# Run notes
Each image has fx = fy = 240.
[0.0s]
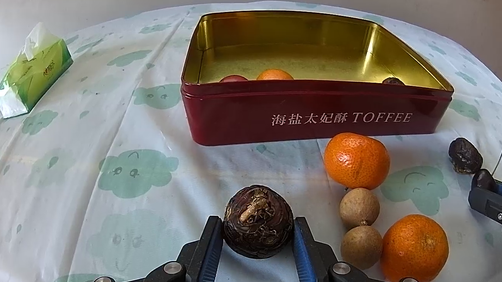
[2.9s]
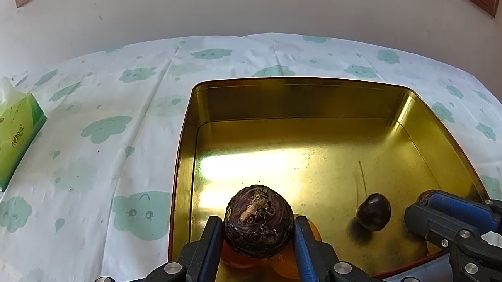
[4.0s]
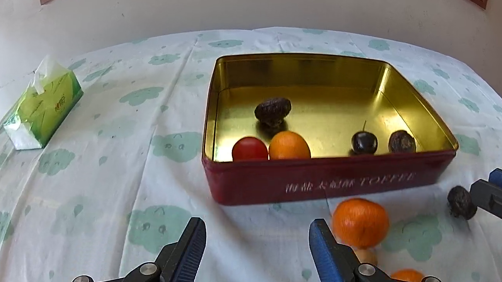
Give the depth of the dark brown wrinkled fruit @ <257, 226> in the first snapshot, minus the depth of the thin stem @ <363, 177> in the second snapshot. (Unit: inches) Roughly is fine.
-4
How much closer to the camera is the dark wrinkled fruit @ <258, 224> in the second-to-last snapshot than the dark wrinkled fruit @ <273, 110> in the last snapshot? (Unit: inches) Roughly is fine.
5
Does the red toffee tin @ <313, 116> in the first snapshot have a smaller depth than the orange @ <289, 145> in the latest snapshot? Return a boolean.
true
